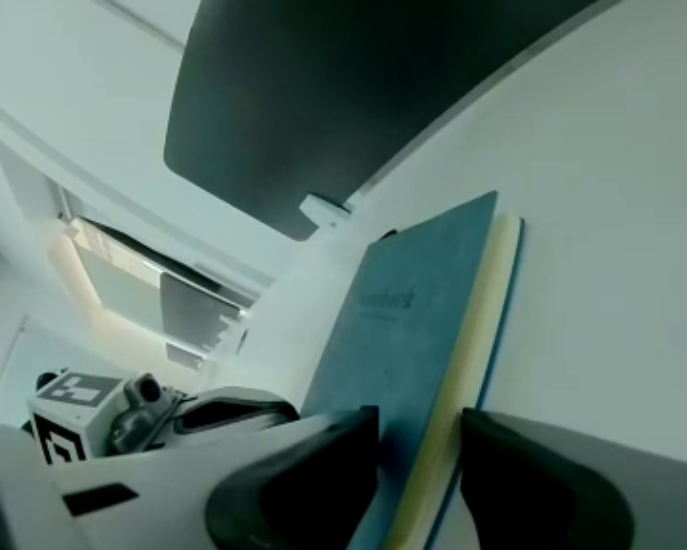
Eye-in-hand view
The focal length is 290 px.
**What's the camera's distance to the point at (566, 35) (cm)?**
14.6 cm.

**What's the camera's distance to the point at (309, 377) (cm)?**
27.4 cm.

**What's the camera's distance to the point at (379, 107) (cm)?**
25.2 cm.

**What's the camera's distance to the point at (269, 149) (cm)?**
32.7 cm.

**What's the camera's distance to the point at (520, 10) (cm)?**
14.3 cm.

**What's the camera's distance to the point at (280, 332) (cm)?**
42.8 cm.

